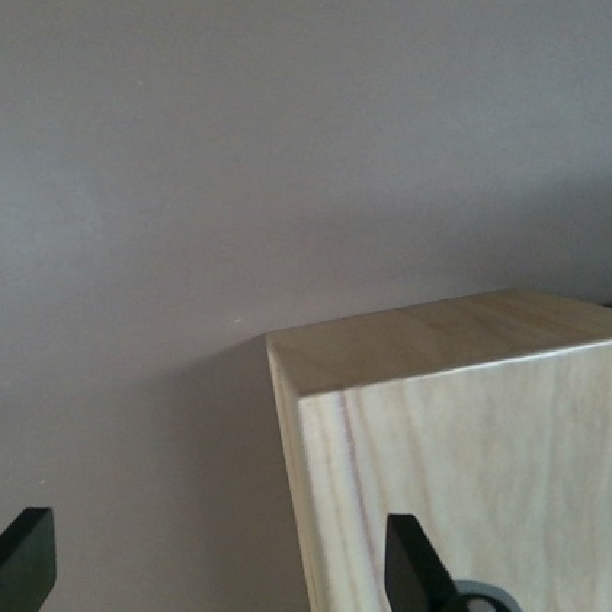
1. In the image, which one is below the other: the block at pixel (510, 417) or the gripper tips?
The gripper tips
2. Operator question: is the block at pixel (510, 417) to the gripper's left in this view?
No
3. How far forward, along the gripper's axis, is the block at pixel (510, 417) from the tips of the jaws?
203 millimeters
